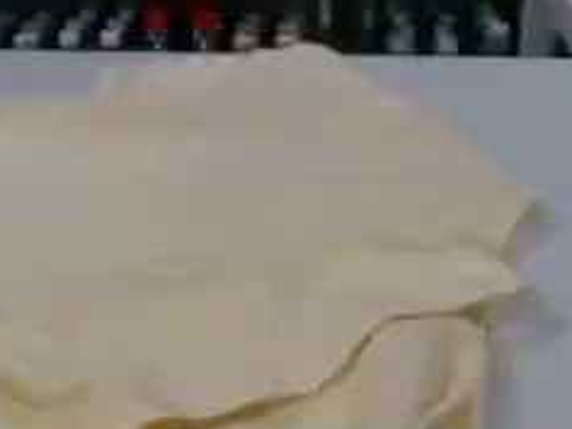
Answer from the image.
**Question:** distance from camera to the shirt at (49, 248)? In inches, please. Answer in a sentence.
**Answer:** As far as I can tell, the shirt at (49, 248) is 14.2in from the camera.

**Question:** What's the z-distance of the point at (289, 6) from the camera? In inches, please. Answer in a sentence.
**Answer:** In this image, the depth of the point at (289, 6) is roughly 59.9in.

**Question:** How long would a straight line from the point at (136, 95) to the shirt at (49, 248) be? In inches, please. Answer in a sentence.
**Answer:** Measured in 3D, the distance from the point at (136, 95) to the shirt at (49, 248) is 7.3in.

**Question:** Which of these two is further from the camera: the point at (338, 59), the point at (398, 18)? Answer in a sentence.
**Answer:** Of the point at (338, 59) and the point at (398, 18), the more distant from the viewpoint is the point at (398, 18).

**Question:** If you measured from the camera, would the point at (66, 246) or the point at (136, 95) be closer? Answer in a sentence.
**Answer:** Between the point at (66, 246) and the point at (136, 95), the one closer to the camera is the point at (66, 246).

